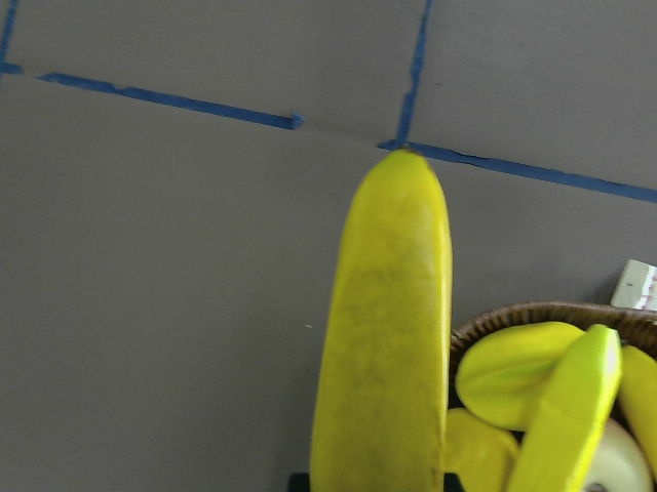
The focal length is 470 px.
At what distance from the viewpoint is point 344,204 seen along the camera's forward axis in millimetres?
409

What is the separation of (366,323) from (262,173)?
1.028ft

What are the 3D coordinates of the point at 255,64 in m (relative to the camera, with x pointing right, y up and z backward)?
(-0.067, 0.162, -0.426)

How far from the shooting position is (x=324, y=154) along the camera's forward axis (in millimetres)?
413

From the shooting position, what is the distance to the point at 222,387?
1.371 feet

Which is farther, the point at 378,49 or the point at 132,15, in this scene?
the point at 132,15

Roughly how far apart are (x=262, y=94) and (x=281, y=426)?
0.959 feet

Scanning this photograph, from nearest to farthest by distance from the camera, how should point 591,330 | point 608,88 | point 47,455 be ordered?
point 591,330 < point 608,88 < point 47,455

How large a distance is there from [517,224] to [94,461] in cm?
42.8

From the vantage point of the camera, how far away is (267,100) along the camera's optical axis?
0.423 metres

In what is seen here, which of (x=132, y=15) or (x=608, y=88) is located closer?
(x=608, y=88)

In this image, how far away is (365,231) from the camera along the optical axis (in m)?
0.138

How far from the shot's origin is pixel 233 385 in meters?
0.416

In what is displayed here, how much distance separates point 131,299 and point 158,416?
0.354 feet

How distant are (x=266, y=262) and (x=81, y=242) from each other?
0.179 m

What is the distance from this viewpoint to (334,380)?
128 millimetres

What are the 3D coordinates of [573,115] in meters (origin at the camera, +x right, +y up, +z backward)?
(0.198, 0.105, -0.386)

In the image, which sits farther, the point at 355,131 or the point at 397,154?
the point at 355,131

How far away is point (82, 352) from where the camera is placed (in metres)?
0.438

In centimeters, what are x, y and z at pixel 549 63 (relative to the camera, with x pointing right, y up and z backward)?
(18.1, 15.0, -39.0)

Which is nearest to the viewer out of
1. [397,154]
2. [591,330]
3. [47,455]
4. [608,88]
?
[397,154]

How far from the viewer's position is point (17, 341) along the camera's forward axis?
1.472 feet

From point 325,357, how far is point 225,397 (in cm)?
31.4
